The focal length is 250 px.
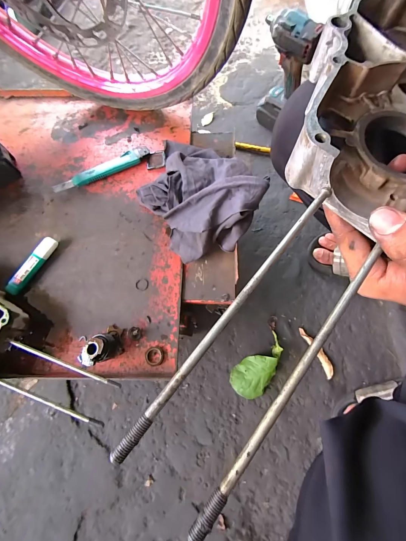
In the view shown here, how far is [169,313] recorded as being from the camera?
40.4 cm

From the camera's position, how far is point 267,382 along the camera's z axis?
513 millimetres

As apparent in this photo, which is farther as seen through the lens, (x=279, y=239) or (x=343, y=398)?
(x=279, y=239)

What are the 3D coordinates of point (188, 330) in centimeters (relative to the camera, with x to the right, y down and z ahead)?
(-2.7, 11.7, 51.1)

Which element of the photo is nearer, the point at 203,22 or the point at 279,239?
the point at 203,22

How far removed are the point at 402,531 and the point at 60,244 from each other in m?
0.523

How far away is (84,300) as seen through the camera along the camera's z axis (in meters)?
0.417

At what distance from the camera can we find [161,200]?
0.433 metres

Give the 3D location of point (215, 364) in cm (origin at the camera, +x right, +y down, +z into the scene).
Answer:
(2.7, 19.4, 53.2)

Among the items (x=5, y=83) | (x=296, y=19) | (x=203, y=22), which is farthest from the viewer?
(x=5, y=83)

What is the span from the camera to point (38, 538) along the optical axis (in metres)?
0.475

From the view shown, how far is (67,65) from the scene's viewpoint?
0.488 meters

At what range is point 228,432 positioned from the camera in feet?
1.627

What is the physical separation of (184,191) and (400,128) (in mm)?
307

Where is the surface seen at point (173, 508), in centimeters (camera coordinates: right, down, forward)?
(-5.0, 41.9, 47.0)

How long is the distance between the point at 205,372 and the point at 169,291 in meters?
0.218

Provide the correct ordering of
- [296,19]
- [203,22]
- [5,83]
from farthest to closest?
[5,83] → [296,19] → [203,22]

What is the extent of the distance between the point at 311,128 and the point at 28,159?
0.582m

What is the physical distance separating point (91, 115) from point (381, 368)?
0.821 meters

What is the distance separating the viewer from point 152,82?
18.62 inches

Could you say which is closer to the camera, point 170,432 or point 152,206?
point 152,206

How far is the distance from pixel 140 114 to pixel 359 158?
52.7 centimetres

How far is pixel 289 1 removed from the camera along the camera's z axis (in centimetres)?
91.2
